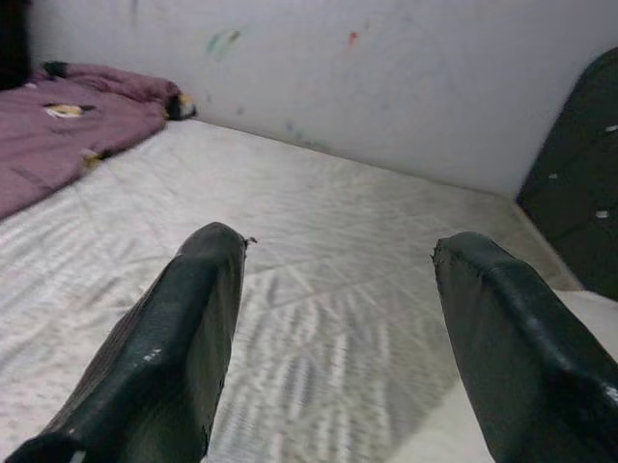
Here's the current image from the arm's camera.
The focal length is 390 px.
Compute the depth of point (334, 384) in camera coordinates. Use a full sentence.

The distance between the lens and point (334, 384) is 56.4 centimetres.

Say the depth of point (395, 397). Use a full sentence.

Point (395, 397) has a depth from the camera of 56.5 centimetres.

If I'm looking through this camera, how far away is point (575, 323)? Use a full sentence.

Measured from the camera, point (575, 323) is 6.2 centimetres away.

